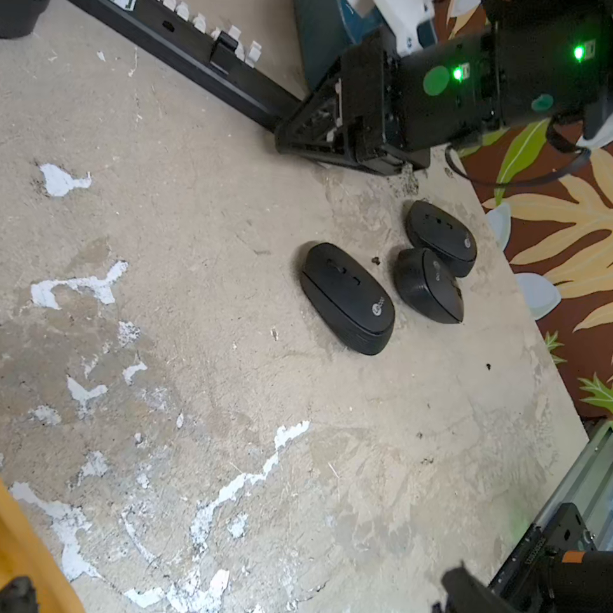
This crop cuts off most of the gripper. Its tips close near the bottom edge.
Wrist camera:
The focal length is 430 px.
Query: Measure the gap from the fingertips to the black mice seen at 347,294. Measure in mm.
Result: 272 mm
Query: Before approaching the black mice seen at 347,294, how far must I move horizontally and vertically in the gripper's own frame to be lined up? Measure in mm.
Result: right by 78 mm, then down by 23 mm
